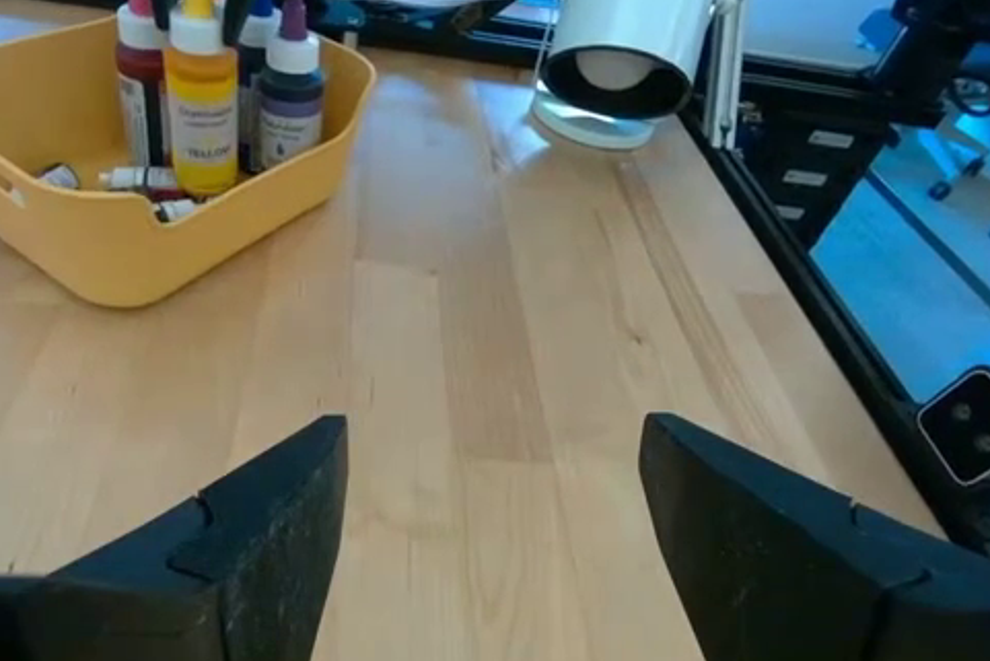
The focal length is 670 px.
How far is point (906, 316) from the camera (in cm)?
175.9
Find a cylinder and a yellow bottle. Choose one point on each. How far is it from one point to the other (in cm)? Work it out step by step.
Cylinder: pixel (624, 42), depth ≈ 43.2 cm
Yellow bottle: pixel (204, 101), depth ≈ 32.7 cm
Difference in the image plane ≈ 25.1 cm
Depth difference = 43.2 − 32.7 = 10.5 cm
Total distance = √(difference in the image plane² + depth difference²) = √(25.1² + 10.5²) = 27.2 cm
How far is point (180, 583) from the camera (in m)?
0.056
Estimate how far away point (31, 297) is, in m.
0.316
